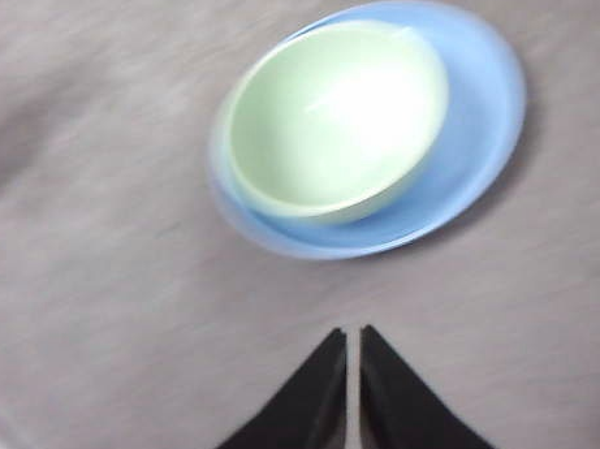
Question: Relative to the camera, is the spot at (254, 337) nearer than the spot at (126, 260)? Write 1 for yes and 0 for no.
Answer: 1

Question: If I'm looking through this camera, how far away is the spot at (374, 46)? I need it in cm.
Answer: 37cm.

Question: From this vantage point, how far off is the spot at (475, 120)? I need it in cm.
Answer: 37cm.

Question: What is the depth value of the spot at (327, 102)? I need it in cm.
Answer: 40cm.

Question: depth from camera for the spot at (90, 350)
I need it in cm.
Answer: 39cm.

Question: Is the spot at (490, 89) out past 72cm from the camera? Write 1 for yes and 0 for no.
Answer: 0

